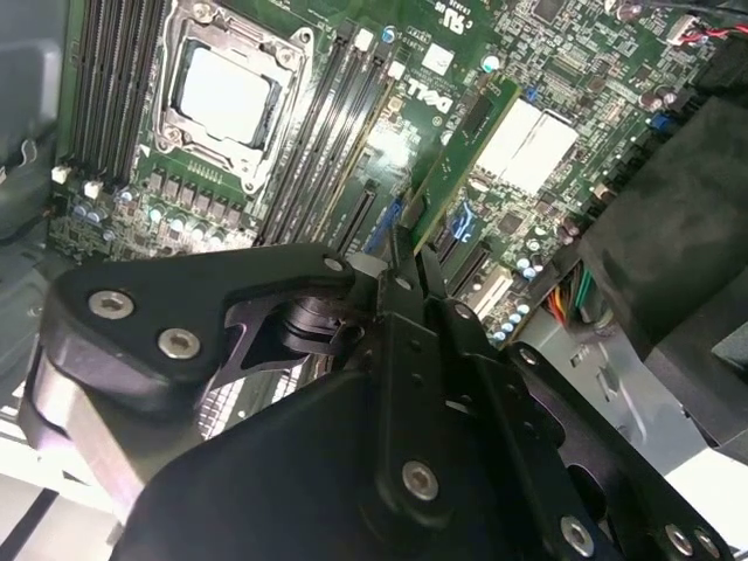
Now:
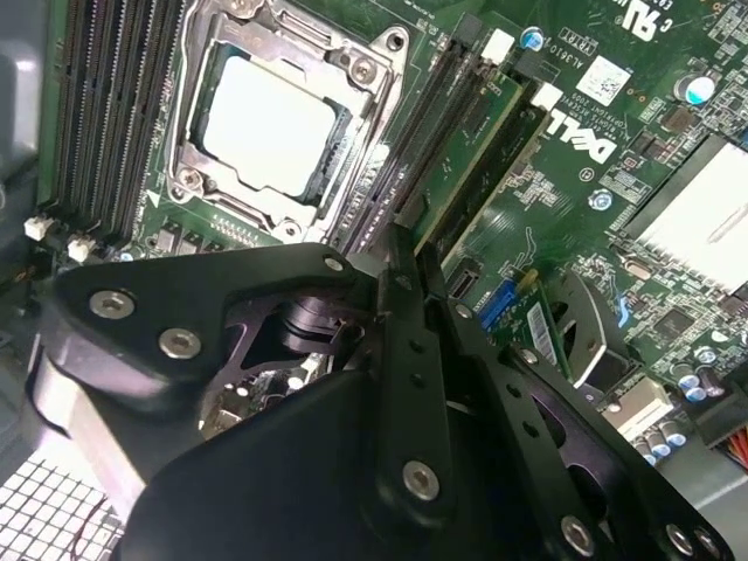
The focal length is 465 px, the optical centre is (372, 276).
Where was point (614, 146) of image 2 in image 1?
[451, 101]
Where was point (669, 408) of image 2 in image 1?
[510, 282]
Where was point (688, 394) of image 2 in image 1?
[525, 273]
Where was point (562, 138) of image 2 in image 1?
[418, 97]
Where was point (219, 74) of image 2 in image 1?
[189, 60]
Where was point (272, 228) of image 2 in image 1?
[232, 167]
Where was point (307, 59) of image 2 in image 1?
[248, 48]
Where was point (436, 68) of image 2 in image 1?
[331, 53]
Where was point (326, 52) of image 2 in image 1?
[260, 44]
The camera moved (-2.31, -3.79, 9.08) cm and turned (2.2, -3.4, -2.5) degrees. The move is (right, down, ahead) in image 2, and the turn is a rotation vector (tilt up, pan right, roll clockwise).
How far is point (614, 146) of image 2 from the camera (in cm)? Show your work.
In image 1: (451, 101)
Lens distortion: small
Corrected for the turn = (451, 101) rotated by (-2.2, 3.4, 2.5) degrees = (486, 123)
Parallax in x = 486 − 614 = -128 px
Pixels from centre = 486 − 372 = 114 px
Depth = (focal length × move right − pixels from centre × move ahead) / parallax = (465 × (-2.31) − 114 × 9.08) / (-128) = (-1074.15 − 1035.12) / (-128) = -2109.27 / (-128) = 16.5 cm
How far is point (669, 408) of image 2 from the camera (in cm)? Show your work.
In image 1: (510, 282)
Lens distortion: small
Corrected for the turn = (510, 282) rotated by (-2.2, 3.4, 2.5) degrees = (540, 307)
Parallax in x = 540 − 669 = -129 px
Pixels from centre = 540 − 372 = 168 px
Depth = (focal length × move right − pixels from centre × move ahead) / parallax = (465 × (-2.31) − 168 × 9.08) / (-129) = (-1074.15 − 1525.44) / (-129) = -2599.59 / (-129) = 20.2 cm
